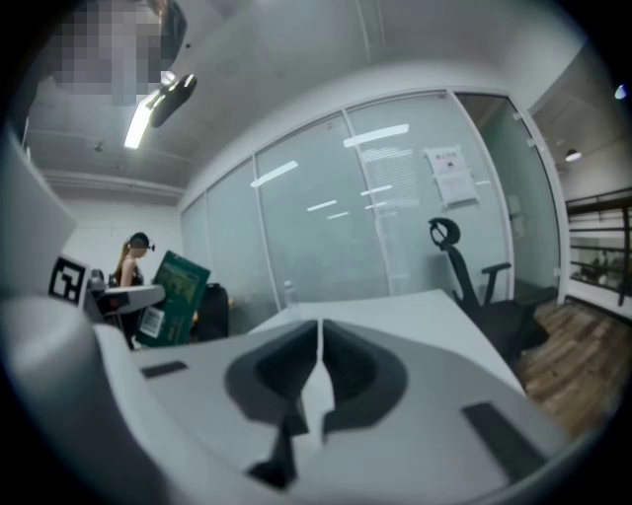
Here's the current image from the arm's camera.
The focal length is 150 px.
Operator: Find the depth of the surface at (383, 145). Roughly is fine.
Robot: Its depth is about 102 centimeters.
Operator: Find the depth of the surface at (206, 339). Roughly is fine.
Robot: Its depth is about 74 centimeters.
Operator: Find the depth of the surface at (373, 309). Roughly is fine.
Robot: Its depth is about 71 centimeters.
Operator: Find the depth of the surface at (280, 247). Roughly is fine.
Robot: Its depth is about 140 centimeters.
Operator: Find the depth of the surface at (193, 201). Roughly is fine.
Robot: Its depth is about 207 centimeters.
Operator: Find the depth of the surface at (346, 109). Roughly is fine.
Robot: Its depth is about 110 centimeters.
